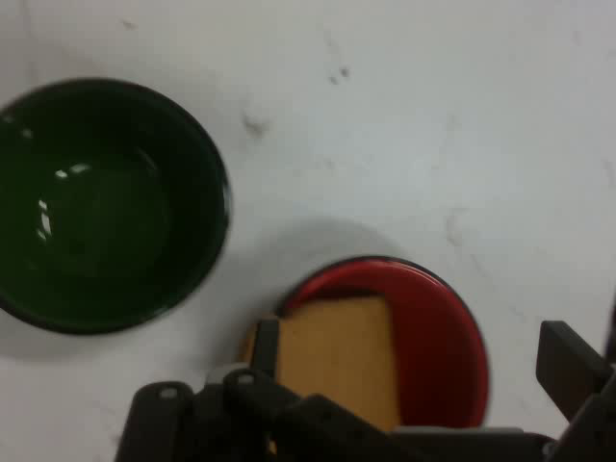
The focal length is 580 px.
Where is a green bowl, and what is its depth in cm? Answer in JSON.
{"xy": [97, 202], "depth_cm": 37.0}
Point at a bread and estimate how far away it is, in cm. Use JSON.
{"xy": [337, 357], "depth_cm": 33.9}
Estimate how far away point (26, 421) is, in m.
0.356
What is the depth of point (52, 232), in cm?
36.0
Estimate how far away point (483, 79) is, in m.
0.455
